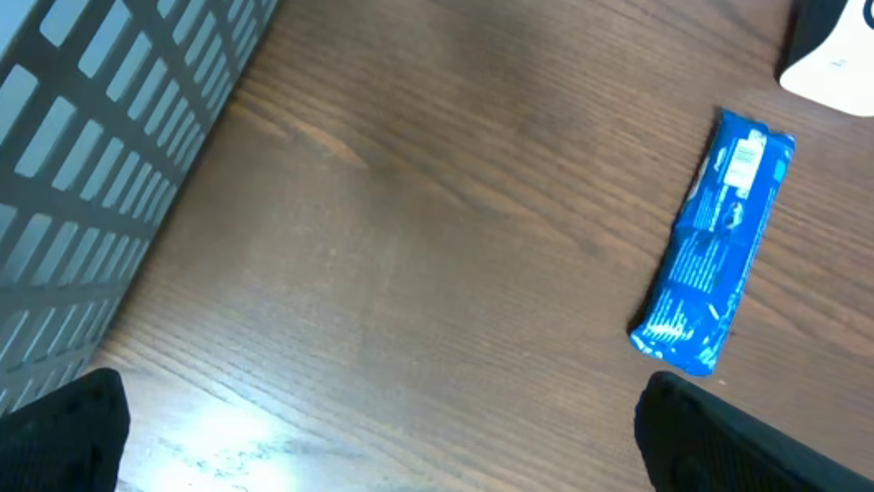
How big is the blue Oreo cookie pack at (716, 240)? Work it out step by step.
Real span ≈ 18.3 cm
Opposite edges: (668, 361), (763, 126)
Span in pixels = √((763 - 668)² + (361 - 126)²) = 253 px
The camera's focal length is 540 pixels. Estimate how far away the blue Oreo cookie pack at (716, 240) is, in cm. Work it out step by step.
Depth = focal length · real span / span in pixels = 540 · 18.3 / 253 = 39.1 cm
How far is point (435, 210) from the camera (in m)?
0.385
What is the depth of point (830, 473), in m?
0.061
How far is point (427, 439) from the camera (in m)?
0.359
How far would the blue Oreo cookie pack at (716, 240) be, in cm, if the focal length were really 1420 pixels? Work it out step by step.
Depth = focal length · real span / span in pixels = 1420 · 18.3 / 253 = 102.7 cm
